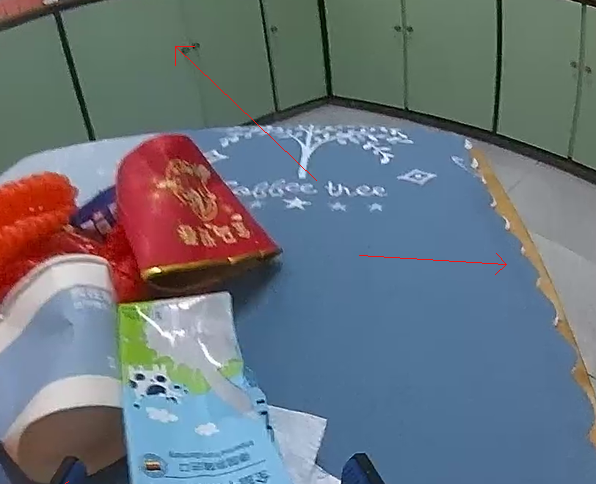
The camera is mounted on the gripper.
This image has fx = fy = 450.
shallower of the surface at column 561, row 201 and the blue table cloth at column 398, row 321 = blue table cloth at column 398, row 321
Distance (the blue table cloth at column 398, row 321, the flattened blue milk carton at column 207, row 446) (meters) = 0.12
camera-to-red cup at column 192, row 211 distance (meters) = 0.22
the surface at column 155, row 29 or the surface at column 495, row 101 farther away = surface at column 495, row 101
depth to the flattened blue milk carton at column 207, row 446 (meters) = 0.13
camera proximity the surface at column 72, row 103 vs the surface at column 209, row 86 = surface at column 72, row 103
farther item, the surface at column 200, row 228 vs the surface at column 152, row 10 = surface at column 152, row 10
